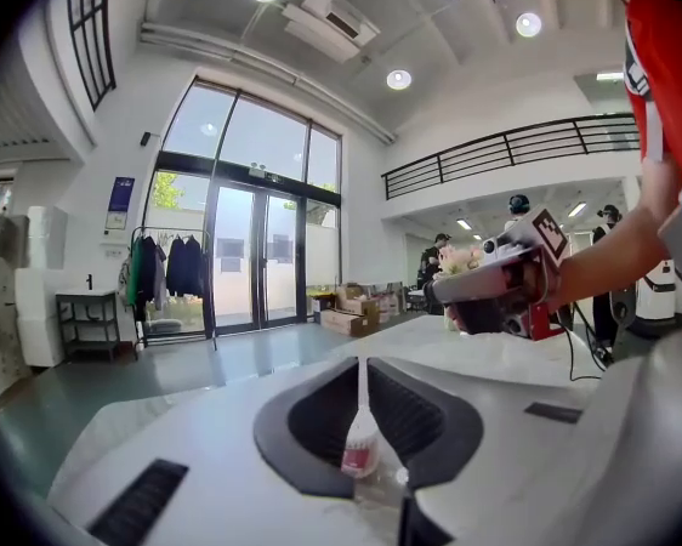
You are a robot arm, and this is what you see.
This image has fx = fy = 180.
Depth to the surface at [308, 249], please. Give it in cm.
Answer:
approx. 310.4 centimetres
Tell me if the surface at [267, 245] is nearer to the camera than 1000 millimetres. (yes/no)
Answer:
no
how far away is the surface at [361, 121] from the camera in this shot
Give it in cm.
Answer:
approx. 322.5 centimetres
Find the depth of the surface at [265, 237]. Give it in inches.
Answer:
approx. 102.9 inches
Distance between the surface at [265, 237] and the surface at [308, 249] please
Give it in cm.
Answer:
approx. 77.0 centimetres
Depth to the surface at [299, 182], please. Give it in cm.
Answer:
approx. 289.3 centimetres
